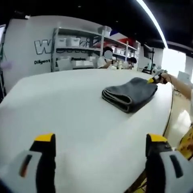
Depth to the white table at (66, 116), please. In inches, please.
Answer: 9 in
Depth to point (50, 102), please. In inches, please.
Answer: 12 in
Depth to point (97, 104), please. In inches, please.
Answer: 12 in
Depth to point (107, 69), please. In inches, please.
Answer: 54 in
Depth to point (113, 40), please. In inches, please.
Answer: 105 in
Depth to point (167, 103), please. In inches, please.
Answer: 13 in
